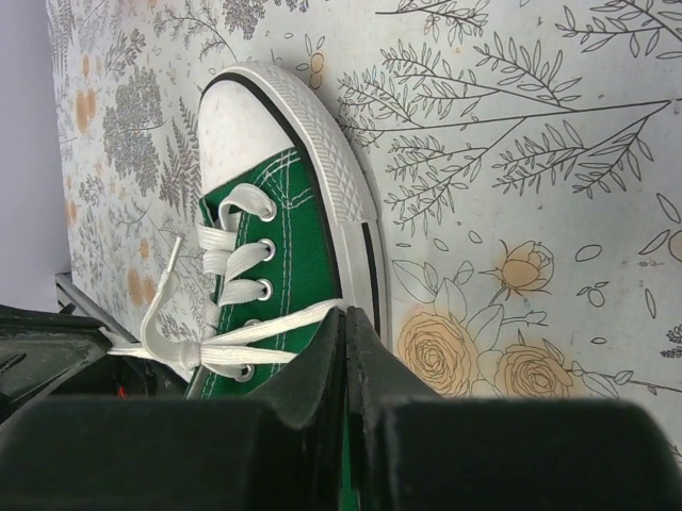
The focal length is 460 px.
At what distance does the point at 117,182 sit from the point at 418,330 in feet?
1.228

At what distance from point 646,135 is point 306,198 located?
0.119m

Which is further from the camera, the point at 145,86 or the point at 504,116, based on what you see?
the point at 145,86

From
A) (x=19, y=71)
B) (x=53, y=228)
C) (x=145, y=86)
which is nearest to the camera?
(x=145, y=86)

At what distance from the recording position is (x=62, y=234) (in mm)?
718

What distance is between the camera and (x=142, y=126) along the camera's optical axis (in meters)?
0.388

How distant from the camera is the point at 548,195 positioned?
5.75 inches

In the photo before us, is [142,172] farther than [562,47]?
Yes

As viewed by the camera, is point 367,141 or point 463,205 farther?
point 367,141

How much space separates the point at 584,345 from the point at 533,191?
5.2 cm

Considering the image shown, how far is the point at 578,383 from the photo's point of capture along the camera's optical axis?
0.478 ft

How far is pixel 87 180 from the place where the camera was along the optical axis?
0.530 meters

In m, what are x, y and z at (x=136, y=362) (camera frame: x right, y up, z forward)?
(-0.202, -0.106, 0.457)

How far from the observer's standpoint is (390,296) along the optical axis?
0.202 meters

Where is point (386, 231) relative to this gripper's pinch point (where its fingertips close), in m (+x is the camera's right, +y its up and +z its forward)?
(0.018, 0.030, 0.050)

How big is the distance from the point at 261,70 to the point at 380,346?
0.149 metres

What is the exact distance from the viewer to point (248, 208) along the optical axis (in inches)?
7.63

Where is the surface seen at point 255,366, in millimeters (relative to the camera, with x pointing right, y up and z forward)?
(-36, -46, 192)

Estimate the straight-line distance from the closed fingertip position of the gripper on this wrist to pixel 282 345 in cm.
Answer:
5.0

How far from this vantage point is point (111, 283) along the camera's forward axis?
1.670ft

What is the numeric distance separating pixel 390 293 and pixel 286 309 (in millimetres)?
46

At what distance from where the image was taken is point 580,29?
134 millimetres

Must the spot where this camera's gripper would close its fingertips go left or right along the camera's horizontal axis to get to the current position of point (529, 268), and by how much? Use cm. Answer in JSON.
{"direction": "right", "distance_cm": 6.1}

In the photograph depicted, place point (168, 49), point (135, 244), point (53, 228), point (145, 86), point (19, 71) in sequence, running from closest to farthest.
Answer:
1. point (168, 49)
2. point (145, 86)
3. point (135, 244)
4. point (19, 71)
5. point (53, 228)

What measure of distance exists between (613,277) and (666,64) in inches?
2.33

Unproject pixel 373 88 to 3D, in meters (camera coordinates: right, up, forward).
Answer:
(0.014, 0.071, 0.196)

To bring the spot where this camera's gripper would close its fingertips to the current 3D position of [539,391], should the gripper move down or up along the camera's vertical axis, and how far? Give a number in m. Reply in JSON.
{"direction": "down", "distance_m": 0.027}
